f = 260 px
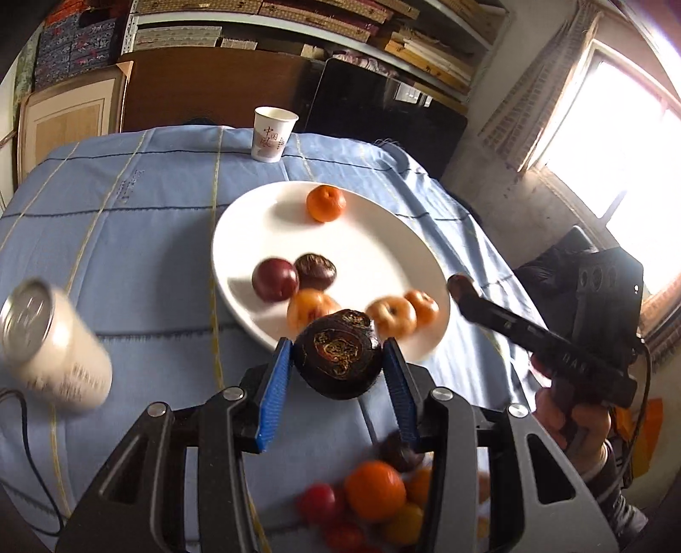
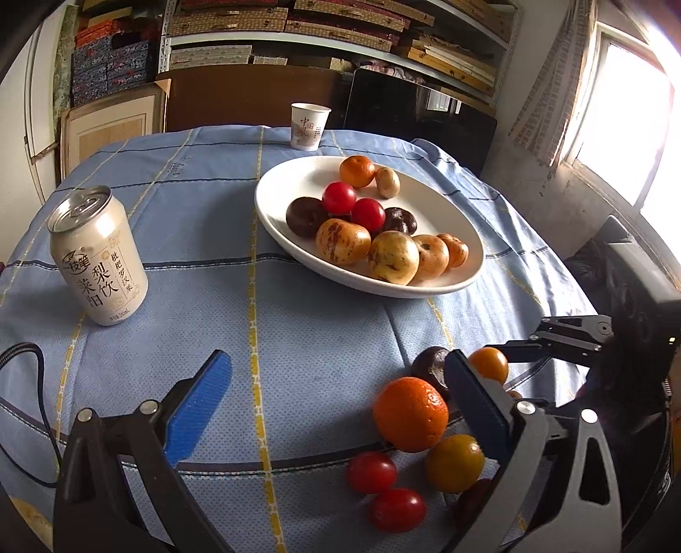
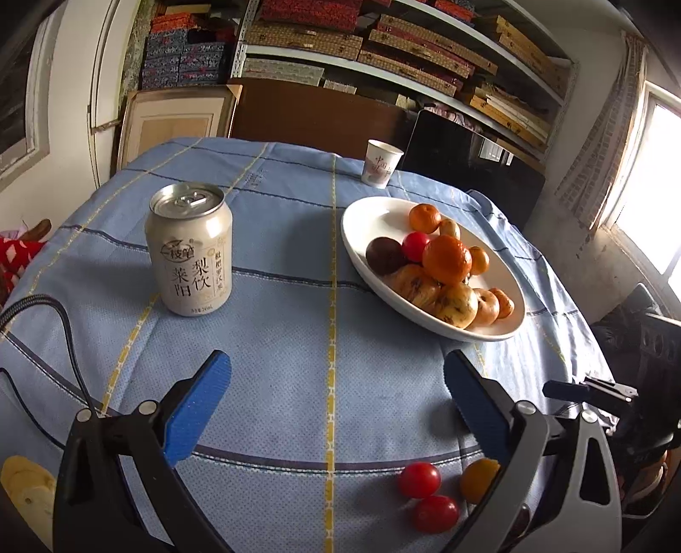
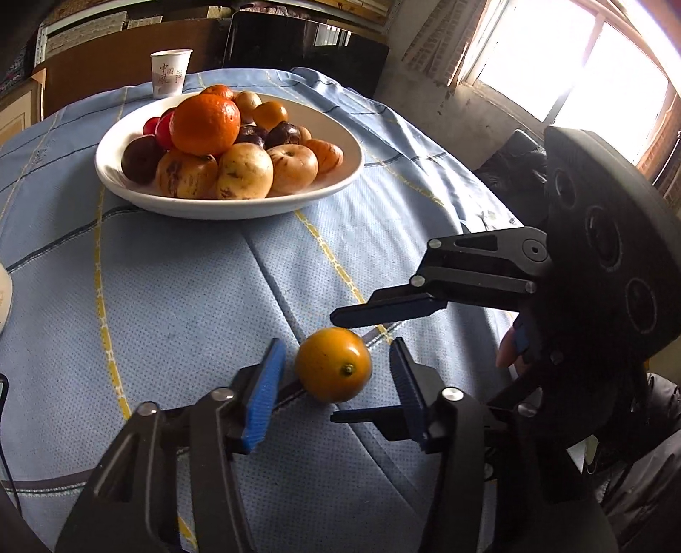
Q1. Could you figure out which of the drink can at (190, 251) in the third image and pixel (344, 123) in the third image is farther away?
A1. Pixel (344, 123) in the third image.

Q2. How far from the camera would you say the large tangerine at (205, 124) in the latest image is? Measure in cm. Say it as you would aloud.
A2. Eleven centimetres.

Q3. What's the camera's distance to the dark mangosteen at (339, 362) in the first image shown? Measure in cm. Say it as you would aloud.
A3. Eleven centimetres.

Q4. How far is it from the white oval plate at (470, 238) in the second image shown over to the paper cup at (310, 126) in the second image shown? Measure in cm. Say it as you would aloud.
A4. Thirty-three centimetres.

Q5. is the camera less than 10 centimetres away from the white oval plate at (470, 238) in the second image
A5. No.

